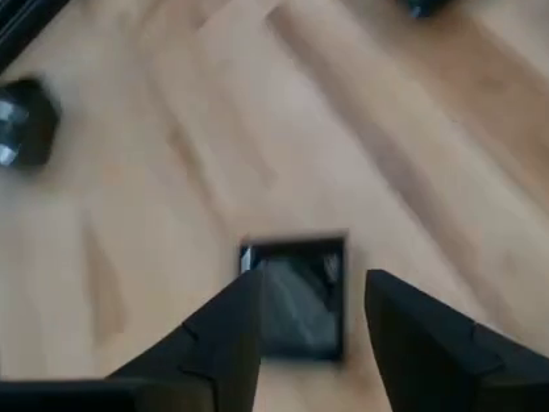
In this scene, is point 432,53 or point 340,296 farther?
point 432,53

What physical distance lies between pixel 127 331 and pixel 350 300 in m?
0.153

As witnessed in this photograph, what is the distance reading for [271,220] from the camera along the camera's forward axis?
0.247 meters

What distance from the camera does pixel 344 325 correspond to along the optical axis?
0.205 m

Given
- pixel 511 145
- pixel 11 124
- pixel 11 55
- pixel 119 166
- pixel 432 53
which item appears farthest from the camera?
pixel 11 55

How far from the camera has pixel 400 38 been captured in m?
0.241

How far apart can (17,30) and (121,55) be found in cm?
17.5

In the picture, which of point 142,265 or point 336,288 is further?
point 142,265

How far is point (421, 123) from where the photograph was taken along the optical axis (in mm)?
220

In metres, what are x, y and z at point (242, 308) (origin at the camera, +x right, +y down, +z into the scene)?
(-0.006, 0.020, 0.081)

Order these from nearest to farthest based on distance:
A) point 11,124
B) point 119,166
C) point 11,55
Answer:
point 119,166, point 11,124, point 11,55

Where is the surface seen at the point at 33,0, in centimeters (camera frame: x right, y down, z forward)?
(-25.2, -21.5, 44.7)

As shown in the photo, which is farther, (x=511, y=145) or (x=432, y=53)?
(x=432, y=53)

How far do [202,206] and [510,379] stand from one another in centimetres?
23.5

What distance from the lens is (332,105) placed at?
250mm

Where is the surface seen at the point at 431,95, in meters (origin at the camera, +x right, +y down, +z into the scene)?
(0.082, -0.058, 0.223)

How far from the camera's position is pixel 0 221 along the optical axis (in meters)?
0.386

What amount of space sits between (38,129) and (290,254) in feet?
0.902

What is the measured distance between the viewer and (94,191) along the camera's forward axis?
334 millimetres

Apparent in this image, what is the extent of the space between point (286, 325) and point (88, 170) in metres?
0.221

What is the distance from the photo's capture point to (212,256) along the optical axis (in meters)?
0.261

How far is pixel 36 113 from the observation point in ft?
1.217
